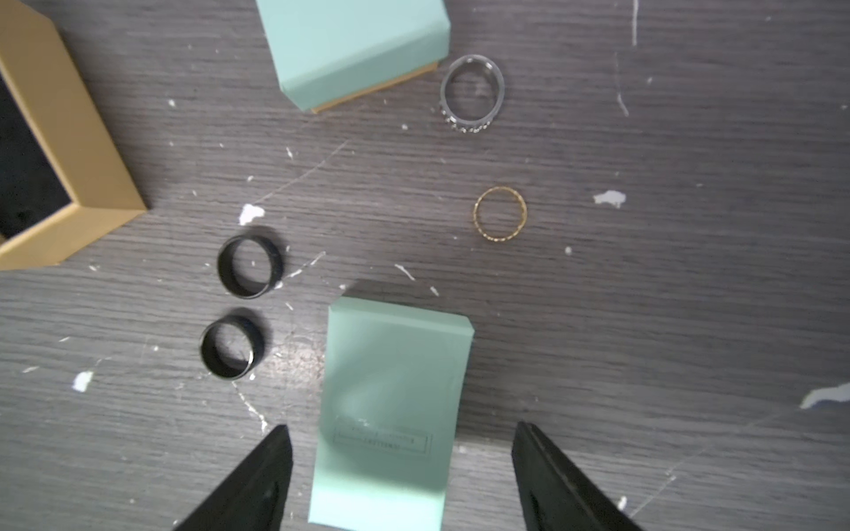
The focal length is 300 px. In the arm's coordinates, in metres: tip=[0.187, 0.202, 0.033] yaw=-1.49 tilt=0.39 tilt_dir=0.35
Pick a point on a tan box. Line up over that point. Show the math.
Tan box: pixel (60, 113)
Going straight down, the gripper lands at: (414, 431)
Error right in the picture ≈ -0.126 m
Error up in the picture ≈ 0.100 m
Picture right, in the arm's axes = (cos(yaw), sin(yaw)) = (cos(-1.49), sin(-1.49)) = (0.081, -0.997)
Picture up, in the arm's axes = (-sin(yaw), cos(yaw)) = (0.997, 0.081)
Move = error right × picture right + error up × picture up = -0.126 × (0.081, -0.997) + 0.100 × (0.997, 0.081) = (0.089, 0.134) m
Goal = tip + move = (0.187, 0.202) + (0.089, 0.134) = (0.276, 0.336) m
Distance to move = √(0.089² + 0.134²) = 0.161 m
Lined up to begin with (within 0.02 m)? 0.161 ≥ 0.02, so no
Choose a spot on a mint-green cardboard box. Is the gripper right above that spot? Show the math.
Mint-green cardboard box: pixel (396, 355)
Going straight down, the gripper lands at: (414, 431)
Error right in the picture ≈ -0.006 m
Error up in the picture ≈ 0.024 m
Picture right, in the arm's axes = (cos(yaw), sin(yaw)) = (cos(-1.49), sin(-1.49)) = (0.081, -0.997)
Picture up, in the arm's axes = (-sin(yaw), cos(yaw)) = (0.997, 0.081)
Move = error right × picture right + error up × picture up = -0.006 × (0.081, -0.997) + 0.024 × (0.997, 0.081) = (0.023, 0.008) m
Goal = tip + move = (0.187, 0.202) + (0.023, 0.008) = (0.210, 0.210) m
Distance to move = √(0.023² + 0.008²) = 0.024 m
Lined up (within 0.02 m)? 0.024 ≥ 0.02, so no
